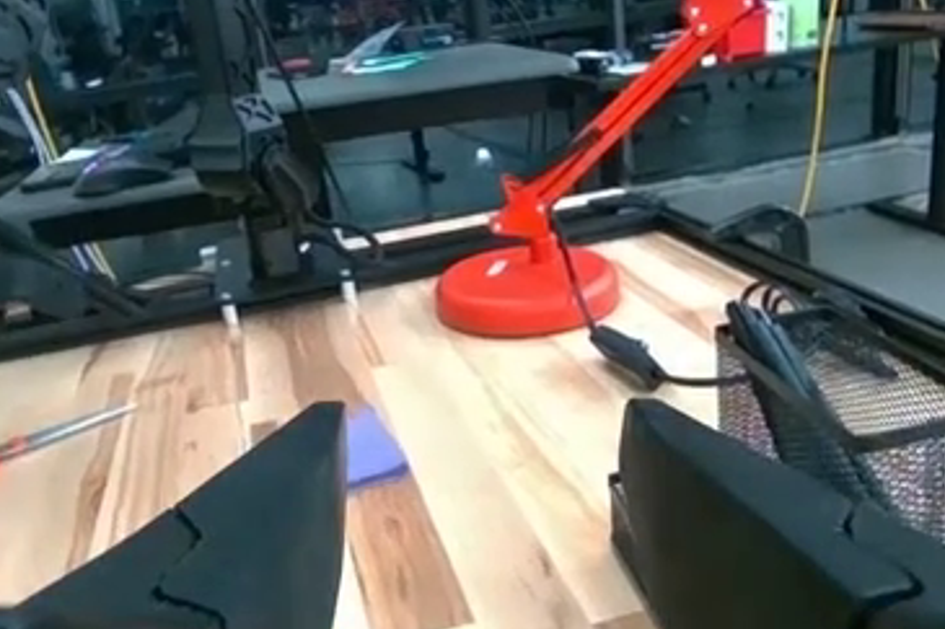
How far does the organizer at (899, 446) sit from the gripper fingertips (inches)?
8.8 inches.
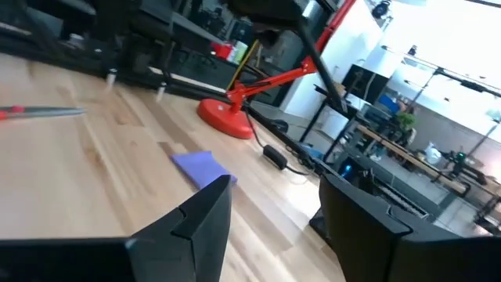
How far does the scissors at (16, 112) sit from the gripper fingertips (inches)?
12.7 inches.
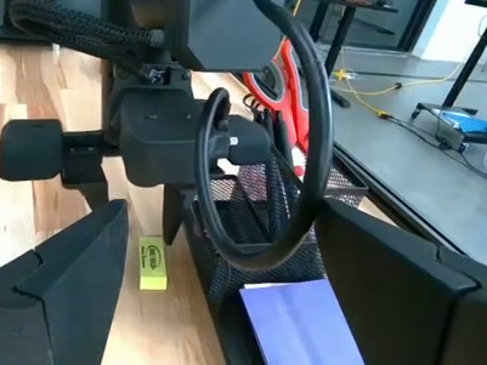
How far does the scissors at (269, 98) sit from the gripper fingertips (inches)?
8.0 inches.
